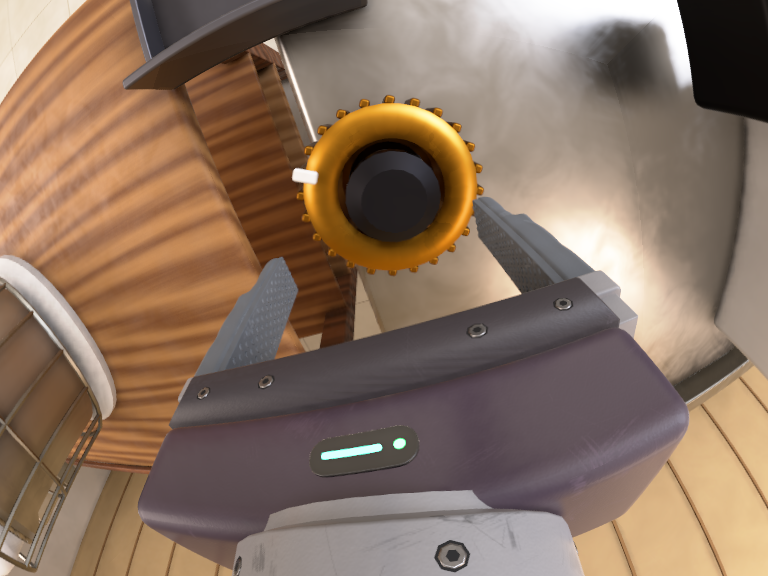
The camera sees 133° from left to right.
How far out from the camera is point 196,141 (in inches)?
10.91

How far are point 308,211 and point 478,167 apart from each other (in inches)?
4.28

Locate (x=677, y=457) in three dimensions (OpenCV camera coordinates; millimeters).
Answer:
(1521, 879, 1068)

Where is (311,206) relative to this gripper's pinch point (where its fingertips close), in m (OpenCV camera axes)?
(-0.042, -0.026, 0.010)

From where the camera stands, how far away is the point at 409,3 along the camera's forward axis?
8.49 inches

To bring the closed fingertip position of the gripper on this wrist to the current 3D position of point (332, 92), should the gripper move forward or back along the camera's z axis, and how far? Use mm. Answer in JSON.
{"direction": "forward", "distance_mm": 73}

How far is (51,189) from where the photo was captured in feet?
0.881

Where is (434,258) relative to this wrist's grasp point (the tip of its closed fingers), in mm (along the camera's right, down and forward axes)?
(36, 4, 35)

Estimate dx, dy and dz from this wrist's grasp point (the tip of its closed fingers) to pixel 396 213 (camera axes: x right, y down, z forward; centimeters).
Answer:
(0.9, -1.7, -0.7)

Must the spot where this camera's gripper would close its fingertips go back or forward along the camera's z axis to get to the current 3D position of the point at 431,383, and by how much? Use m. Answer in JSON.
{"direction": "back", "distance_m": 0.123}

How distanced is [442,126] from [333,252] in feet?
0.344

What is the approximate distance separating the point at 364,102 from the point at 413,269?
0.368ft

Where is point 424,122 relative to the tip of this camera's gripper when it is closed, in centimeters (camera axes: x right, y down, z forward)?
(2.5, -7.0, -1.3)

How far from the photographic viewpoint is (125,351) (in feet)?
1.327

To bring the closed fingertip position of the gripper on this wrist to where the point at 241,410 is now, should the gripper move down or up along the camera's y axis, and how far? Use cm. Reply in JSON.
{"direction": "down", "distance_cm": 5.2}

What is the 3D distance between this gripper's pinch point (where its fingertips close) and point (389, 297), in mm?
185

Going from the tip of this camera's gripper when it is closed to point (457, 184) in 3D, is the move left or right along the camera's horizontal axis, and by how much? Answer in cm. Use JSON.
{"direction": "right", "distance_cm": 4.6}

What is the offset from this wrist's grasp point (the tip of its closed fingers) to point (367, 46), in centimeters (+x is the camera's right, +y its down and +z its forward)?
(-1.3, -18.8, 5.2)

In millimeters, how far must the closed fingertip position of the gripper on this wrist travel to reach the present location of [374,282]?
172

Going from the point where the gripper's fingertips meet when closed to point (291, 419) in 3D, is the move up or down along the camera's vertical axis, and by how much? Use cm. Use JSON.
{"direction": "down", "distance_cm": 5.0}
